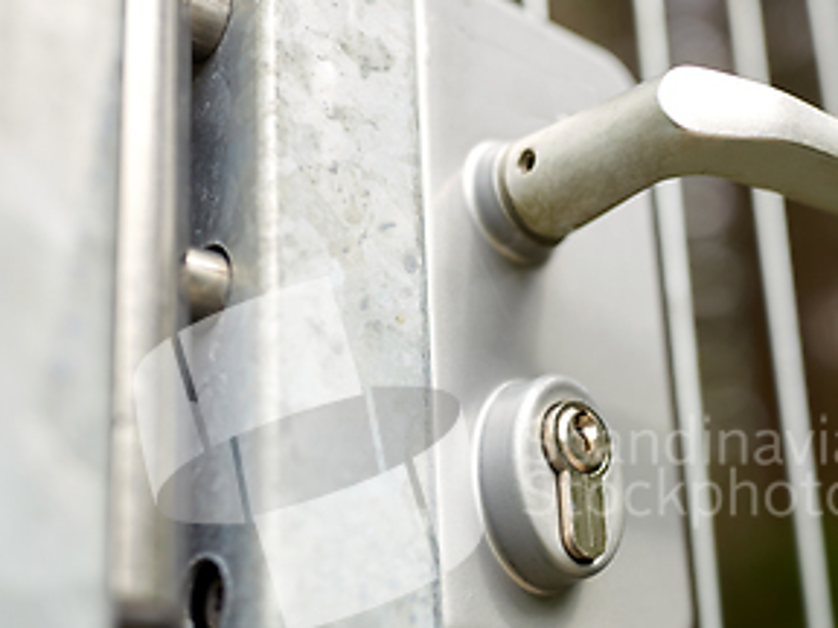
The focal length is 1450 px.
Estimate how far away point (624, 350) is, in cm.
41.6
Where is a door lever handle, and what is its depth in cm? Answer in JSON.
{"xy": [725, 149], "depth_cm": 32.1}
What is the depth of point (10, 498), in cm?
22.4
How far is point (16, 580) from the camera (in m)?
0.222
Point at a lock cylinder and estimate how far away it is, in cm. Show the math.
Position in the image: (548, 484)
Endpoints: (536, 379), (563, 588)
Apparent size = √((563 - 536)² + (588 - 379)²) = 211 px
Actual size ≈ 5.1 cm
Depth = focal length × actual size / apparent size = 1450 × 5.1 / 211 = 35.0 cm
